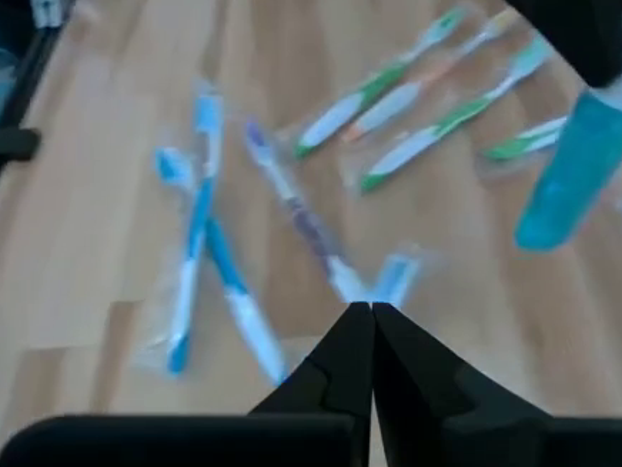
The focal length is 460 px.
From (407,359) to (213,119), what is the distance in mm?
269

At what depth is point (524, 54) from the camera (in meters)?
0.350

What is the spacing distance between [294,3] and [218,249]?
0.843ft

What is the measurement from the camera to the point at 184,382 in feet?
0.781

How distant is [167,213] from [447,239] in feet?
0.570

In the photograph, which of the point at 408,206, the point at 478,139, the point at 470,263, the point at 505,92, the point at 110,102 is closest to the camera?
the point at 470,263

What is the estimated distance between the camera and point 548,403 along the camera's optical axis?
21.9 cm

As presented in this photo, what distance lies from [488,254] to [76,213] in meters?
0.257

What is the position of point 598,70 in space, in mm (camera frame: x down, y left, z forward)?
(-47, -83, 131)

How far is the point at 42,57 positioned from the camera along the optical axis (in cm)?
39.4

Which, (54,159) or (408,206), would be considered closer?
(408,206)

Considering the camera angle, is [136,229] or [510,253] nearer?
[510,253]

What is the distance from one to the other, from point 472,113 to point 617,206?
0.110 m

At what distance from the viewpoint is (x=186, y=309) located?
0.816 ft

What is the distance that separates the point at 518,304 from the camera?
247 millimetres

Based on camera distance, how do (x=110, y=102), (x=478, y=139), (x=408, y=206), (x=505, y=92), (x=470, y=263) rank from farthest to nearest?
(x=110, y=102) → (x=505, y=92) → (x=478, y=139) → (x=408, y=206) → (x=470, y=263)

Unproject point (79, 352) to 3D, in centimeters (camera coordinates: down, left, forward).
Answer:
(6.4, 12.4, 25.1)

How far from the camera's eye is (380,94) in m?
0.338

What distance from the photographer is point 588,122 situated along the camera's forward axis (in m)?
0.144

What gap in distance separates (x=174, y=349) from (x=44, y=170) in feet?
0.574

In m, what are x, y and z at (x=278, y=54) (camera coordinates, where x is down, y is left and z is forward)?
(-0.143, 0.025, 0.375)

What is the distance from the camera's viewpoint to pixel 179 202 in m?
0.298

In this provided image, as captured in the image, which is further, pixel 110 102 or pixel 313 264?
pixel 110 102
